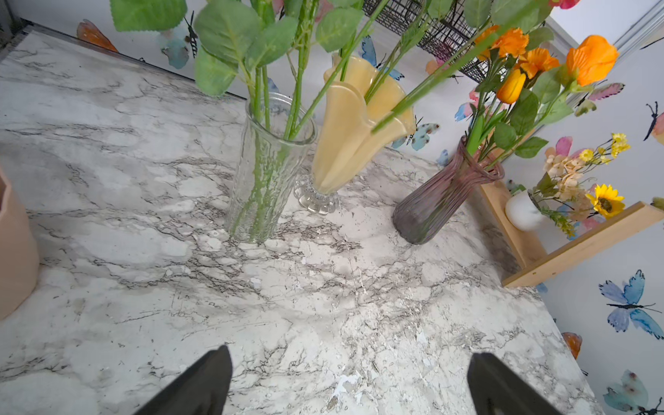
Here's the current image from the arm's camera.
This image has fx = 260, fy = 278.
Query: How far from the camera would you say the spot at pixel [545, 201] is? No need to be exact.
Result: Around 59 centimetres.
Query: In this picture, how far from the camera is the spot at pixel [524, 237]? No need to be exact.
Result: 63 centimetres, roughly.
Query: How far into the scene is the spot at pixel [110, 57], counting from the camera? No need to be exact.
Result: Close to 49 centimetres.
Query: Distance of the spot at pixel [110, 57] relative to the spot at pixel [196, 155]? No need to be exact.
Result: Around 24 centimetres.
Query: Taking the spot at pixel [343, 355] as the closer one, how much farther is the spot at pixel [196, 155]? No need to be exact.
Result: 9 centimetres, approximately.
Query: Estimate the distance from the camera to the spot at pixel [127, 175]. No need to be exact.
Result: 38 centimetres from the camera.
